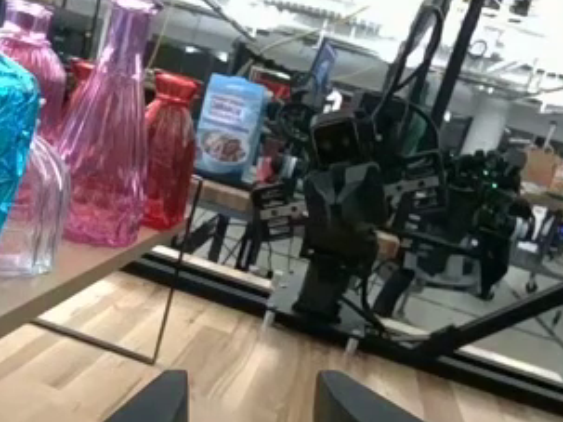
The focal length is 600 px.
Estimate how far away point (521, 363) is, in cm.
79.9
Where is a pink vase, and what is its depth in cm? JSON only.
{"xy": [103, 136], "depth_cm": 36.6}
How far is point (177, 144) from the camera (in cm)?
43.1
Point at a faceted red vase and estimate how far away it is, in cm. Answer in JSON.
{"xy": [170, 118], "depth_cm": 42.1}
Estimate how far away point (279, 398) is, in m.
0.571
